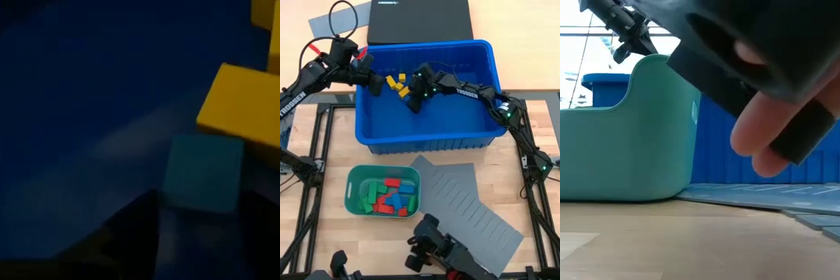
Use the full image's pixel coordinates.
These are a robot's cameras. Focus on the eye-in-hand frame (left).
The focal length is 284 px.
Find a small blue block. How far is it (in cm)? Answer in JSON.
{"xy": [203, 173], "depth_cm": 10.5}
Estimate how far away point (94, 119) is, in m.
0.15
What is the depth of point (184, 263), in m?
0.12
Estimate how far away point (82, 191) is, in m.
0.14
